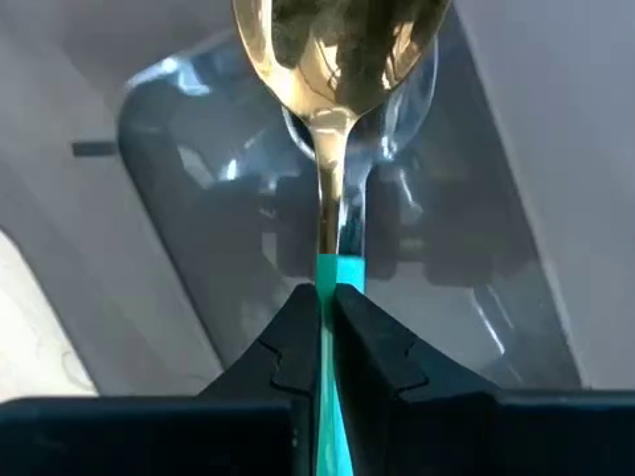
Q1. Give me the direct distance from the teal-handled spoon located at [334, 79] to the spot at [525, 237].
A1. 0.090 m

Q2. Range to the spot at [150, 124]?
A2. 0.147 m

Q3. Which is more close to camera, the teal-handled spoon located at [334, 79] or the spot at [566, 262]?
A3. the teal-handled spoon located at [334, 79]

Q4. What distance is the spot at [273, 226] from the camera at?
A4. 0.153 m

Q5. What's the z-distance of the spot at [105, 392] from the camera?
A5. 0.169 m

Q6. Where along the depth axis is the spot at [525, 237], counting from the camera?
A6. 0.149 m

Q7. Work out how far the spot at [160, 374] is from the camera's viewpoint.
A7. 0.167 m

